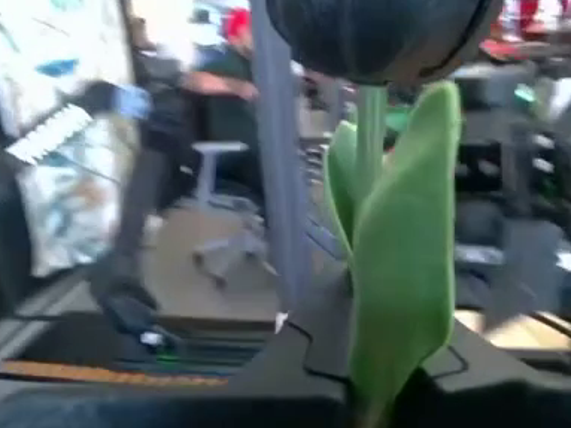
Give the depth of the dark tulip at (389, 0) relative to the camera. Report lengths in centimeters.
7.6 cm.
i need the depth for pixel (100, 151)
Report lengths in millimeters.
3028 mm.
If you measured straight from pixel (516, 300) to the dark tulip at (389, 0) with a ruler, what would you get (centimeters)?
27.2 cm.
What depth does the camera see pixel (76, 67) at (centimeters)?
280.4 cm.
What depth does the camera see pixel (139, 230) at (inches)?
26.2 in.
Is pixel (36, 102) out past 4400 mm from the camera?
No.
